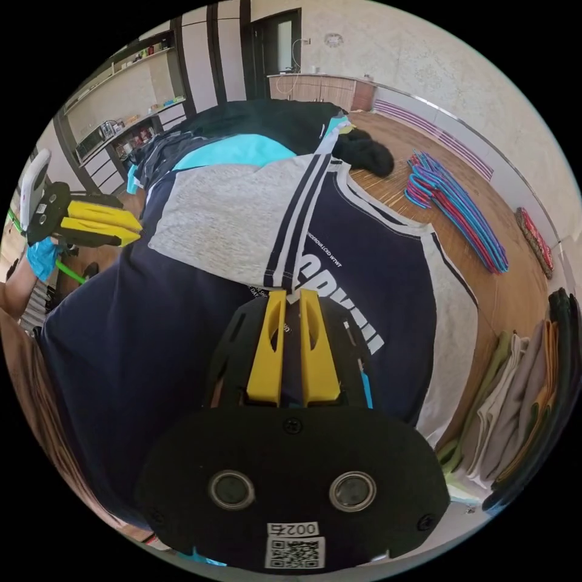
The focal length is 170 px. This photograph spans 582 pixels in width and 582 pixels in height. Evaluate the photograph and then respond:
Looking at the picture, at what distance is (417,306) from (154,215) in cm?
43.2

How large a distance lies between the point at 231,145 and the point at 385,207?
34.6 cm

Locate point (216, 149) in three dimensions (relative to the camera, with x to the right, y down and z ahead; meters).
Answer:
(-0.160, -0.298, 0.253)

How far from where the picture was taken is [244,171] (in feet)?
0.842

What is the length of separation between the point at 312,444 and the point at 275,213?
263 millimetres

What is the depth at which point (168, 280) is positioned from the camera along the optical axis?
18.5 centimetres

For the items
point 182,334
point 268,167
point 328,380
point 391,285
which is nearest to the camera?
point 328,380

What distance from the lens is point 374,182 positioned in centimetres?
33.3

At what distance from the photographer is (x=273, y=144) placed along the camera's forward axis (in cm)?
28.3

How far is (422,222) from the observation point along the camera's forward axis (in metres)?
0.288

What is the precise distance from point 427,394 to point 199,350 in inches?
10.94

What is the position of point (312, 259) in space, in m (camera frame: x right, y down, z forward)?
(0.026, -0.044, 0.219)

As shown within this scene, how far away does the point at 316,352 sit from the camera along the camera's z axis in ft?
0.246

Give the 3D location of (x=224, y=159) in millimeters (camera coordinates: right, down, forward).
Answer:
(-136, -264, 257)

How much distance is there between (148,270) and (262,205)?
0.197 m

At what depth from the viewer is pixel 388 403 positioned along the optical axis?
147 mm

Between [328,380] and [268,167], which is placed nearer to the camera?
[328,380]

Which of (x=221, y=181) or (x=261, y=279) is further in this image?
(x=221, y=181)

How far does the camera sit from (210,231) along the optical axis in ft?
0.703

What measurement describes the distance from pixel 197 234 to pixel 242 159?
195 mm

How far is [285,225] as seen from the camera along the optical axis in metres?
0.232

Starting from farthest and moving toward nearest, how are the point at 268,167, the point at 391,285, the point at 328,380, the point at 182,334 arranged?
the point at 268,167
the point at 391,285
the point at 182,334
the point at 328,380

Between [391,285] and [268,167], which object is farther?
[268,167]
